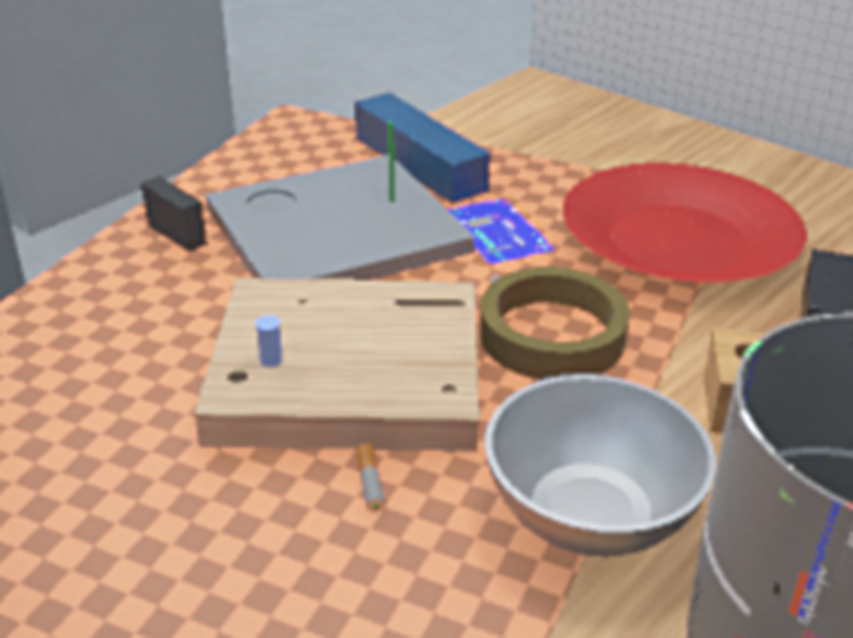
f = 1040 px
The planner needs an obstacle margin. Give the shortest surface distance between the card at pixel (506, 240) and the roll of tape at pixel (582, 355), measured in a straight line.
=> roughly 0.046 meters
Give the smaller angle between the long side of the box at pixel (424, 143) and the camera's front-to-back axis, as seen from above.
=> roughly 35°
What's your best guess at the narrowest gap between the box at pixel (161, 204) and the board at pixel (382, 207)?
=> roughly 0.015 meters
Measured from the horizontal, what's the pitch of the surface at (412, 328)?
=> roughly 0°
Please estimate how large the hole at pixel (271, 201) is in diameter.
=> roughly 0.039 meters
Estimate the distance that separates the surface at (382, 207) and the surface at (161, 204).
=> roughly 0.165 meters
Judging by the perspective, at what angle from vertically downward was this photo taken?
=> roughly 55°
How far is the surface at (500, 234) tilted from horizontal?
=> roughly 0°
